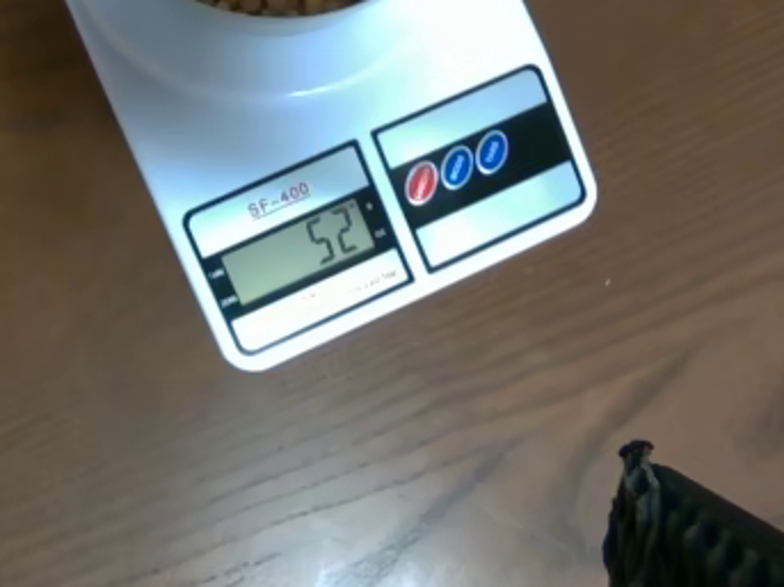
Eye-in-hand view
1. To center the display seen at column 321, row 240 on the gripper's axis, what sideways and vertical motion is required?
0.013 m right, 0.043 m down
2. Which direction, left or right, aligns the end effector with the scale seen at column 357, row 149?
right
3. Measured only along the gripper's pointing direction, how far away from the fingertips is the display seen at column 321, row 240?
roughly 0.166 m
